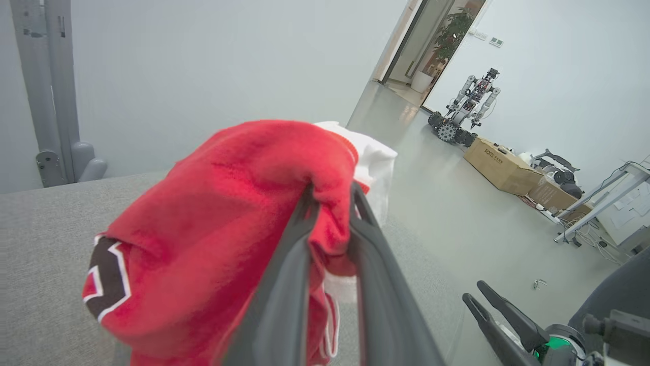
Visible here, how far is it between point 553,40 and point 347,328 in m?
3.488

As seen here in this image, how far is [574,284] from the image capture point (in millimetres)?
1370

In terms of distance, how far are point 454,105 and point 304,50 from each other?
2.517m

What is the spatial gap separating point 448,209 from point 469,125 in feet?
5.802

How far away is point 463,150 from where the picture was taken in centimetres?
278.7

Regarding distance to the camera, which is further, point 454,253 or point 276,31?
point 454,253

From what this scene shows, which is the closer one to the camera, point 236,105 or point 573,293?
point 236,105

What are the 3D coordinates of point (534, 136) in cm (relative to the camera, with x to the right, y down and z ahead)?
(227.5, -42.5, 261.4)

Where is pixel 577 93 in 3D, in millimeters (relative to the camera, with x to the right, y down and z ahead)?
(2532, -826, 2349)

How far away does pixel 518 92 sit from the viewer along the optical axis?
8.673 feet

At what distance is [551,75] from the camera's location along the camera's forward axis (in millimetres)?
2456

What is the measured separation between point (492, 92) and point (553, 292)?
212.2 cm

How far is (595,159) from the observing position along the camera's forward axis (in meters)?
2.336

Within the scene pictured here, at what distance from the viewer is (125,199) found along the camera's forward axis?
0.289 m

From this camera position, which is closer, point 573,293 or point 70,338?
point 70,338

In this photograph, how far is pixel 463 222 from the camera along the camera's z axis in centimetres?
144.2

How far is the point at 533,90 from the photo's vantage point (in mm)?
2560
